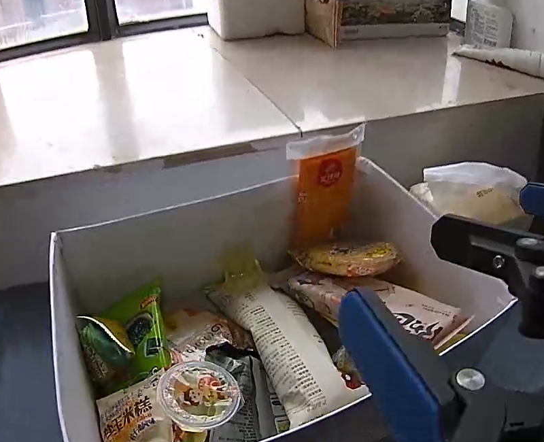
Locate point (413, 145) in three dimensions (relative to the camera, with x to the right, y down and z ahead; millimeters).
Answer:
(176, -85, 487)

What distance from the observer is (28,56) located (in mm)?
696

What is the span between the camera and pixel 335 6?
2.065 ft

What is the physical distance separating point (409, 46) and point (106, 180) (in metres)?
0.598

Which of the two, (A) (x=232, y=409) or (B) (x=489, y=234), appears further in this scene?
(A) (x=232, y=409)

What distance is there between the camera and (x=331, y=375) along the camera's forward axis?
0.270 meters

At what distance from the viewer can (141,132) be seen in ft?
1.363

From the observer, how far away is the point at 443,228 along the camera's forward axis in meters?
0.168

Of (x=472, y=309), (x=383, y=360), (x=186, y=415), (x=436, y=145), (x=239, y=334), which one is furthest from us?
(x=436, y=145)

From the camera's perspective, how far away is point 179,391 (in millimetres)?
228

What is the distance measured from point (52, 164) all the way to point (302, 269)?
0.851ft

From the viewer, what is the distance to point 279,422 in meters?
0.267

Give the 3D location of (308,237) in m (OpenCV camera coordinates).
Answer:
(0.035, 0.016, 0.397)

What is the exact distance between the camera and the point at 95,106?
47.3 centimetres

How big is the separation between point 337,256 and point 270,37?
1.734 feet

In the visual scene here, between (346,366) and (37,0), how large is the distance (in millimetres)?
871

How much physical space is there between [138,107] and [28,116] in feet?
0.485

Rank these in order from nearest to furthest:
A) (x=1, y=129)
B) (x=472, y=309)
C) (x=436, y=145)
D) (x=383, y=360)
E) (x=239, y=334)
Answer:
(x=383, y=360) → (x=472, y=309) → (x=239, y=334) → (x=1, y=129) → (x=436, y=145)

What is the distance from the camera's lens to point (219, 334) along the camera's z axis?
0.338m

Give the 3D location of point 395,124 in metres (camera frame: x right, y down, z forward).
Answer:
(0.146, -0.105, 0.460)

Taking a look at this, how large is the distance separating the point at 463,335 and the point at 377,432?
0.091 m

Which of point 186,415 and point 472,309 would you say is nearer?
point 186,415

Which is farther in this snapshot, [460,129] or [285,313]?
[460,129]
